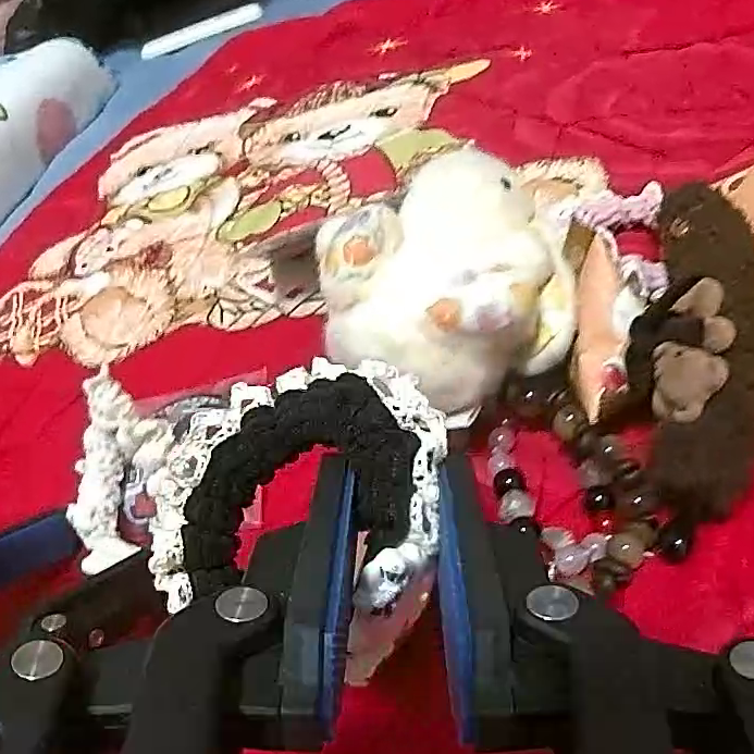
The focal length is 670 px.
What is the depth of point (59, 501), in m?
0.224
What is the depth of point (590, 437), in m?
0.176
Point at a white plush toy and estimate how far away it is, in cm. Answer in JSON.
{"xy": [435, 287], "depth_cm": 17.7}
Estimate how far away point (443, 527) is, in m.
0.101
